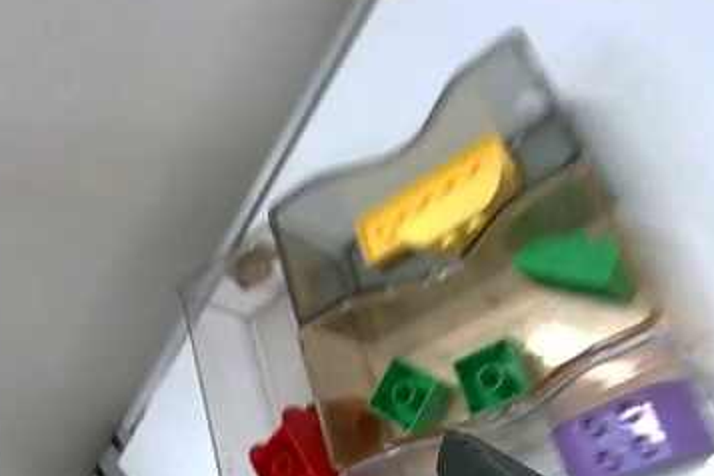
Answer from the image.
**Question:** The arm sets a ruler down so it separates the purple brick near 649,431 from the small green brick near 409,397. Which side of the ruler is the small green brick near 409,397 on in the image, right or left?
**Answer:** Left.

**Question:** Would it be false to say the small green brick near 409,397 is to the right of the purple brick near 649,431 from the camera's view?
**Answer:** Yes.

